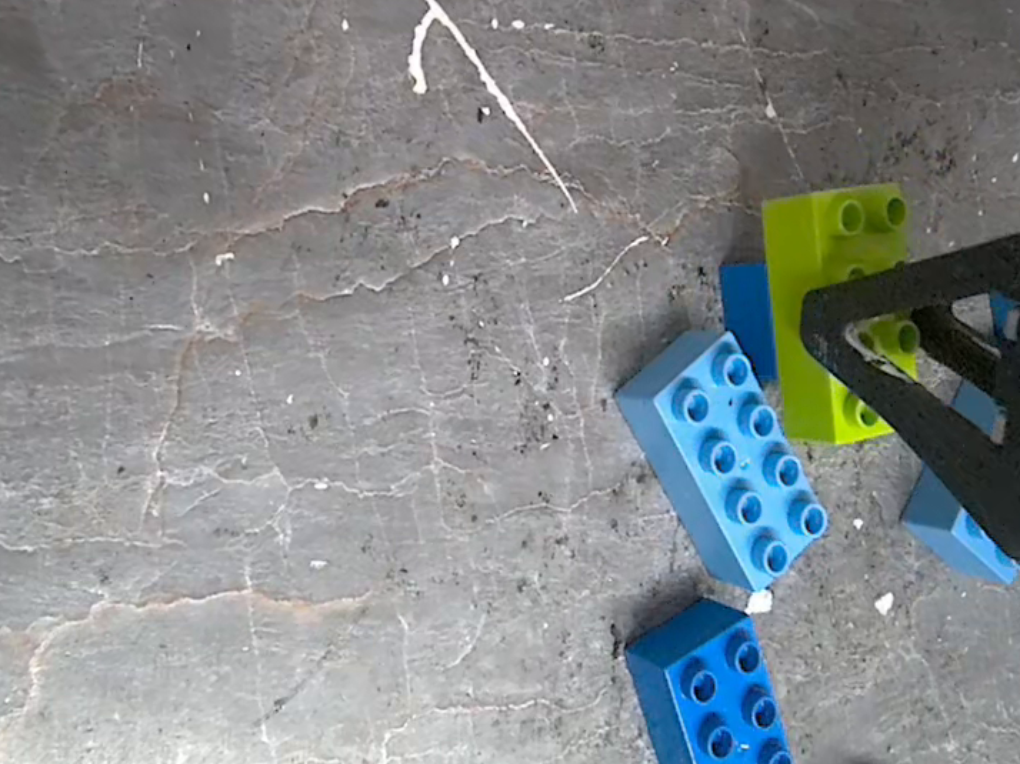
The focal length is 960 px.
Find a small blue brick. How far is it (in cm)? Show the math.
Position in the image: (702, 681)
Edge pixels: (658, 758), (779, 722)
Span in pixels = √((779 - 658)² + (758 - 722)²) = 126 px
True span ≈ 3.4 cm
Distance = focal length · true span / span in pixels = 960 · 3.4 / 126 = 25.9 cm
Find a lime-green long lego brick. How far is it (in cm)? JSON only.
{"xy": [835, 234], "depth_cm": 25.7}
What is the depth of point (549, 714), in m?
0.268
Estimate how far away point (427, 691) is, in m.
0.255
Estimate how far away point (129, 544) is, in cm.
22.9
